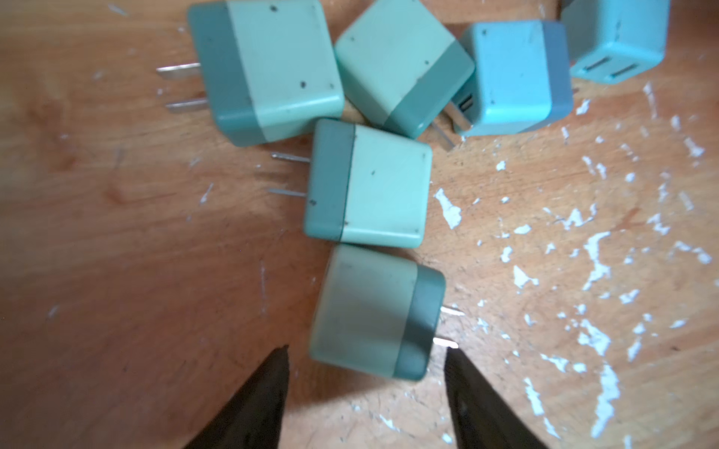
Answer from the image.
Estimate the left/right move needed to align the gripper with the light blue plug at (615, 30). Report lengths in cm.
right 11.9

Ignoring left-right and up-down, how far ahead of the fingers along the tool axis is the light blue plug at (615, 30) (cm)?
8.1

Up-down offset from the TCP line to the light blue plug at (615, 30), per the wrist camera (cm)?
up 10.8

